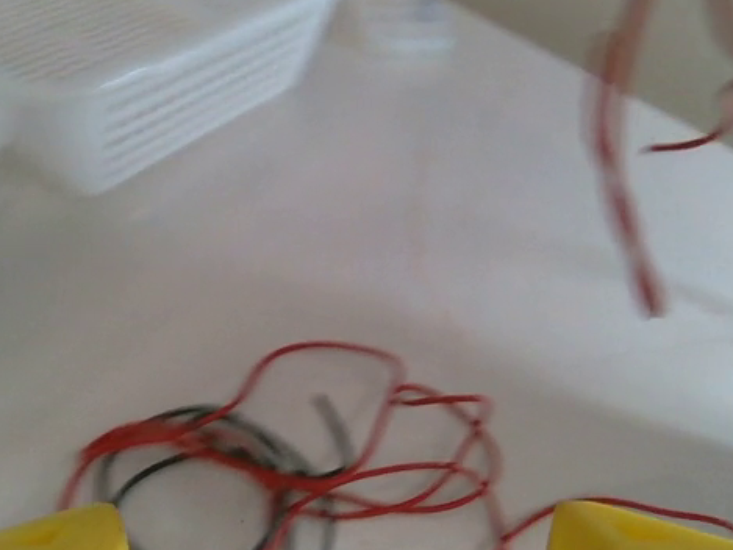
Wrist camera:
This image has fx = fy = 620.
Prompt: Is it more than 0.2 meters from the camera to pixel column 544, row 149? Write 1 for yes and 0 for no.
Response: 1

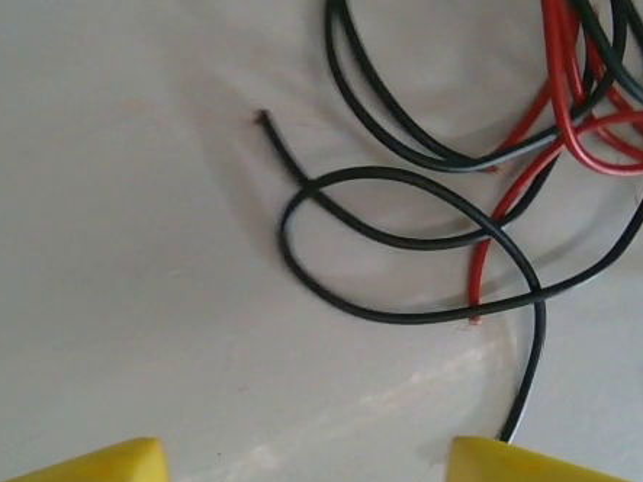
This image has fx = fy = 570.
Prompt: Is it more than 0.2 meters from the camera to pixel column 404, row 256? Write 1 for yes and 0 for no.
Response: 0

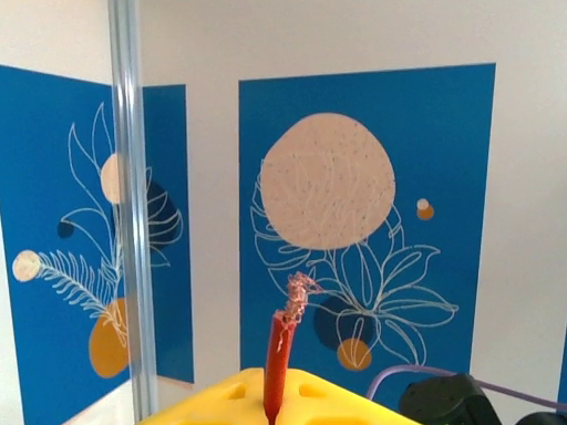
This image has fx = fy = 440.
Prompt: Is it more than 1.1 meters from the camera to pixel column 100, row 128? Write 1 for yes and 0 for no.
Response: 0

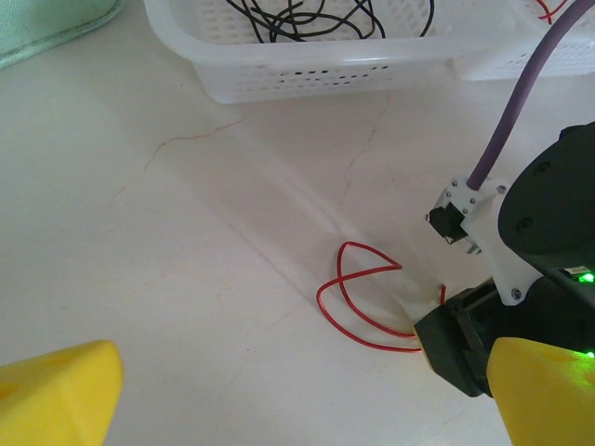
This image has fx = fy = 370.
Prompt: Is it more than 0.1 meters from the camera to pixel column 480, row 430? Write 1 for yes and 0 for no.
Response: 1

